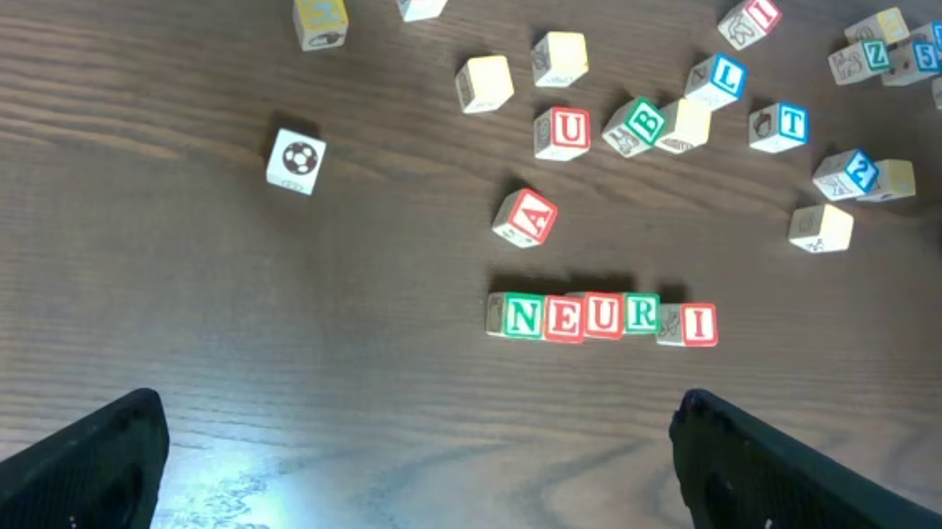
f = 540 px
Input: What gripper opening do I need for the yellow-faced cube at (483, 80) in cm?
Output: 4 cm
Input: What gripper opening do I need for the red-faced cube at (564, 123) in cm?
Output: 4 cm
